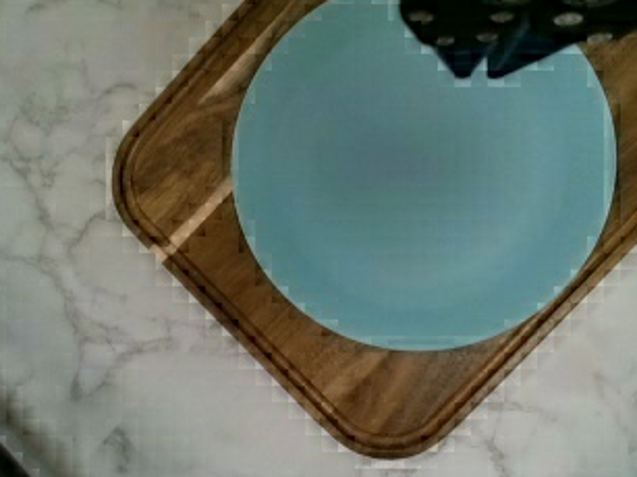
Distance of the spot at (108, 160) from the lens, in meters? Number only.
0.506
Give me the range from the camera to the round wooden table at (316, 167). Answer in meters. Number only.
no round wooden table in view
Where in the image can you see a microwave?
not visible
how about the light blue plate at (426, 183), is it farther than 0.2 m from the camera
yep
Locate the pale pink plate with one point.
not in the image
